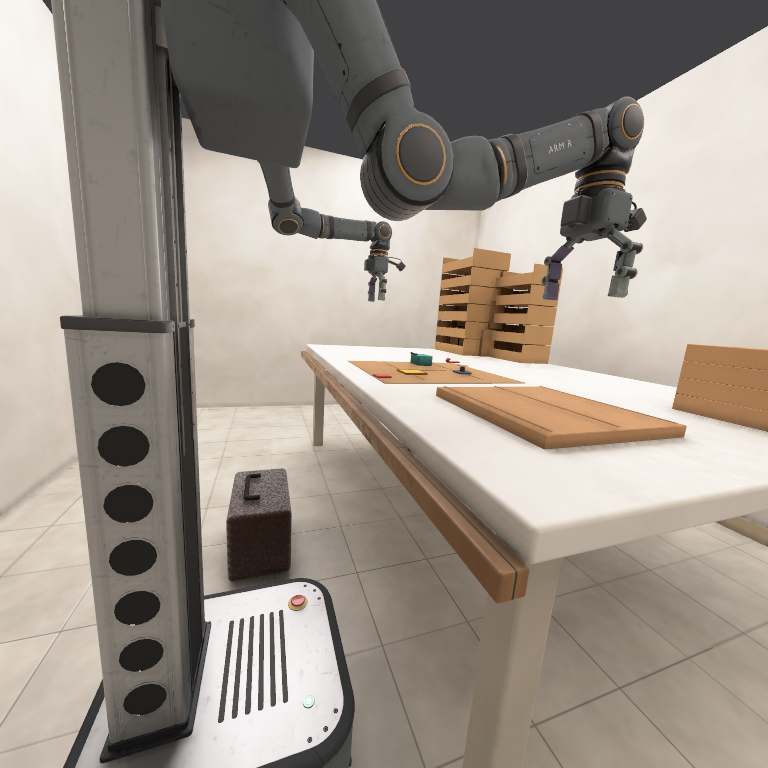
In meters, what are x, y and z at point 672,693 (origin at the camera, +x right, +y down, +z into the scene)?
(0.800, 0.859, 0.922)

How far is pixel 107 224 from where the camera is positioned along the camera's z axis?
1.357 ft

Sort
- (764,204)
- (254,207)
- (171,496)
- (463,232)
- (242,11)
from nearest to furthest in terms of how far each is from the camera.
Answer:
(242,11) < (171,496) < (764,204) < (254,207) < (463,232)

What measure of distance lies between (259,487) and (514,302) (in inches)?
71.35

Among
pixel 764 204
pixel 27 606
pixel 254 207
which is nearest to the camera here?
pixel 27 606

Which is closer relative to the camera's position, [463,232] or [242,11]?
[242,11]

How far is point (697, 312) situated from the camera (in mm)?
1902

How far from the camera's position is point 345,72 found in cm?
33.2

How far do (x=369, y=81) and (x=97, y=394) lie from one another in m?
0.488

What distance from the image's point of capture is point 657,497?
0.454 m

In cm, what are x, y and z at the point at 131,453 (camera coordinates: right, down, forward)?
(-35.0, 9.6, 46.0)

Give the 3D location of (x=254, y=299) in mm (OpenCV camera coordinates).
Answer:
(-1256, -819, 3221)

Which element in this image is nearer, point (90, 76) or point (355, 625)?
point (90, 76)

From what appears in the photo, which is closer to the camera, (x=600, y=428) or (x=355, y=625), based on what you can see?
(x=600, y=428)

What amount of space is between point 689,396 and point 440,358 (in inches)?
48.35

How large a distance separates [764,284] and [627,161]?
196.2cm

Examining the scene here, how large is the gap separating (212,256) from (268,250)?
496 mm

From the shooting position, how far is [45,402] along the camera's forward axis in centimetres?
177.6

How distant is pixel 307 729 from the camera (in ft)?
1.919

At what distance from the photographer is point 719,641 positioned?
42.96 inches

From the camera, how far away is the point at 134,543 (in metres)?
0.485

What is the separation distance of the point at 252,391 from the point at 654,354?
3325 mm

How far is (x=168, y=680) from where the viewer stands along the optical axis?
1.783 feet
